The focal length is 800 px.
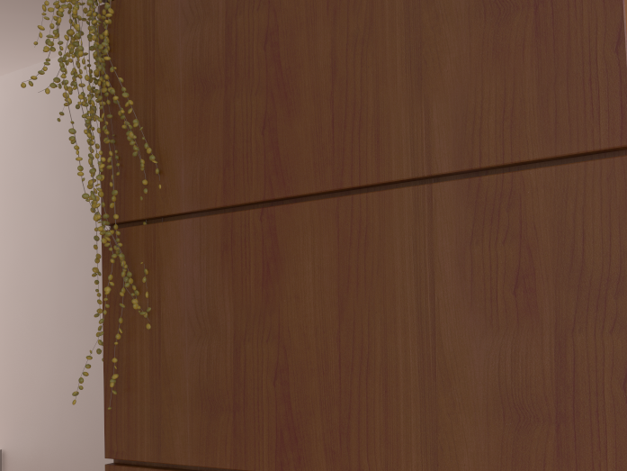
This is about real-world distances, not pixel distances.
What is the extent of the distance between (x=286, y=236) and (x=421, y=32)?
341 millimetres

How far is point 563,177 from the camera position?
0.93m

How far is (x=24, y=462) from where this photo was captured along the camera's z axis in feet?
14.0

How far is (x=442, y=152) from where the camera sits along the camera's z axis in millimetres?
1026

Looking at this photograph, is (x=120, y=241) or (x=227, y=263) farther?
(x=120, y=241)

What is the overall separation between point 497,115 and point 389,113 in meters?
0.16

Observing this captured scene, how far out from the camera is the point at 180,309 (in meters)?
1.28

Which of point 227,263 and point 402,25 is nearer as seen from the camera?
point 402,25

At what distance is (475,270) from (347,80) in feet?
1.09

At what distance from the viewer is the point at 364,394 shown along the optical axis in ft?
3.50

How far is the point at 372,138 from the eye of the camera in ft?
3.58

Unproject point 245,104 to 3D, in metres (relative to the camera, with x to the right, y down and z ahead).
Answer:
(-0.10, -0.20, 1.23)

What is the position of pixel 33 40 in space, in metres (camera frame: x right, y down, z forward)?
(-1.39, -0.97, 4.11)

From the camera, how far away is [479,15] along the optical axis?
1010 millimetres

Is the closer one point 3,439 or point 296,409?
point 296,409

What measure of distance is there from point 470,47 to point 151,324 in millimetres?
674

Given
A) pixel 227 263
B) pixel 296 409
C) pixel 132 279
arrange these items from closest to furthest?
pixel 296 409, pixel 227 263, pixel 132 279

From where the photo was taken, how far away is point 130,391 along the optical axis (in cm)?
134

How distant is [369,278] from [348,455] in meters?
0.24

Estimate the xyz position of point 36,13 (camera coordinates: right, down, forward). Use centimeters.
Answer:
(-127, -101, 378)

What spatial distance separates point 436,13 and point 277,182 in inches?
13.0

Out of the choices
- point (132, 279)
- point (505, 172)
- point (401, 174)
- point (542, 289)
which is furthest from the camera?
point (132, 279)

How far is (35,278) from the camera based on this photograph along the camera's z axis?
4.33m
